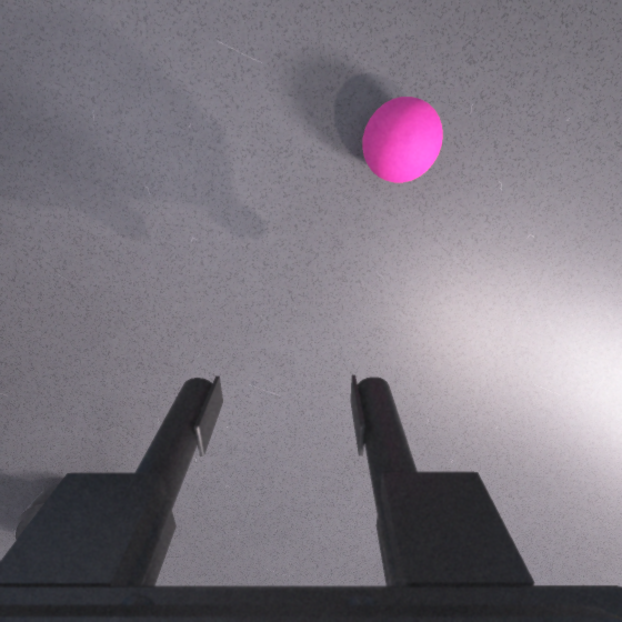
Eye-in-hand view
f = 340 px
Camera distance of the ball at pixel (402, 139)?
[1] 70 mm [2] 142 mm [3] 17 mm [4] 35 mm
2
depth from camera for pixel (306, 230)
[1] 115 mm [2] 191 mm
2
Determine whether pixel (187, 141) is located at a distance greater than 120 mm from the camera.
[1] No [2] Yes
2
